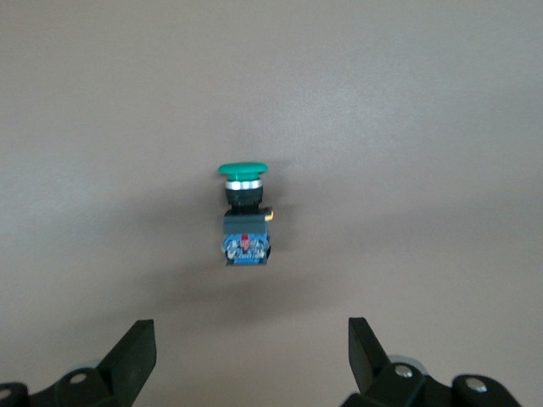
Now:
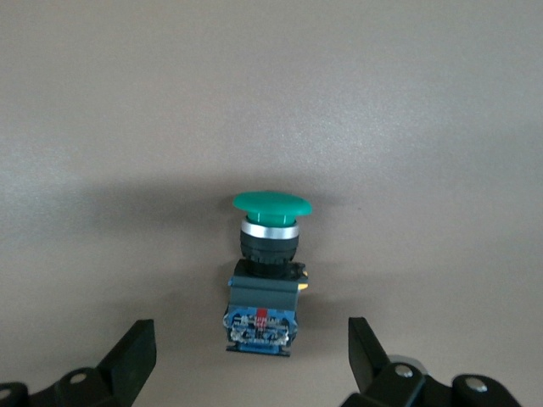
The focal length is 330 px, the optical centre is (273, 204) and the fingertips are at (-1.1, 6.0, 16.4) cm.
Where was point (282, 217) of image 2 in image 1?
[250, 174]
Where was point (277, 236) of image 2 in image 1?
[248, 187]
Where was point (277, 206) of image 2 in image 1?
[246, 168]
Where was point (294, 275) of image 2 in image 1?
[263, 211]
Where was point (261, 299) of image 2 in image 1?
[243, 228]
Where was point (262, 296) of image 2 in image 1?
[244, 227]
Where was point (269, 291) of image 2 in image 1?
[248, 223]
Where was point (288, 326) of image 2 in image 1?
[263, 244]
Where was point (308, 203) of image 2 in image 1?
[266, 164]
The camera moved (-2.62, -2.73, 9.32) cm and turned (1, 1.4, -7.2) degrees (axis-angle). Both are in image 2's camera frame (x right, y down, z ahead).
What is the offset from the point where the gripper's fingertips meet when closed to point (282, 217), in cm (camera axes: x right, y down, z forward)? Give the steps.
In image 1: (250, 174)
Lens distortion: small
Without the rotation = (250, 174) rotated by (-1, -1.4, 7.2) degrees = (246, 177)
Parallax in y = 177 − 217 = -40 px
Pixels from centre = 177 − 204 = -27 px
Depth = (focal length × move down − pixels from centre × move ahead) ÷ parallax = (330 × (-2.73) − (-27) × 9.32) ÷ (-40) = (-900.9 − (-251.64)) ÷ (-40) = -649.26 ÷ (-40) = 16.2 cm
Right of the camera = (x − centre x) × depth ÷ focal length = (282 − 273) × 16.2 ÷ 330 = 0.4 cm
Down from the camera = (y − centre y) × depth ÷ focal length = (217 − 204) × 16.2 ÷ 330 = 0.6 cm
From the fingertips = (right, down, depth) − fingertips = (0.4, 0.6, 16.2) − (-1.1, 6.0, 16.4) = (1.5, -5.4, -0.2) cm
Between the fingers? no
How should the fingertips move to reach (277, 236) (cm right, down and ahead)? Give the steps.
In image 1: (248, 187)
Lens distortion: small
Without the rotation = (248, 187) rotated by (-1, -1.4, 7.2) degrees = (242, 189)
Parallax in y = 189 − 236 = -47 px
Pixels from centre = 189 − 204 = -15 px
Depth = (focal length × move down − pixels from centre × move ahead) ÷ parallax = (330 × (-2.73) − (-15) × 9.32) ÷ (-47) = (-900.9 − (-139.8)) ÷ (-47) = -761.1 ÷ (-47) = 16.2 cm
Right of the camera = (x − centre x) × depth ÷ focal length = (277 − 273) × 16.2 ÷ 330 = 0.2 cm
Down from the camera = (y − centre y) × depth ÷ focal length = (236 − 204) × 16.2 ÷ 330 = 1.6 cm
From the fingertips = (right, down, depth) − fingertips = (0.2, 1.6, 16.2) − (-1.1, 6.0, 16.4) = (1.3, -4.4, -0.2) cm
Between the fingers? no
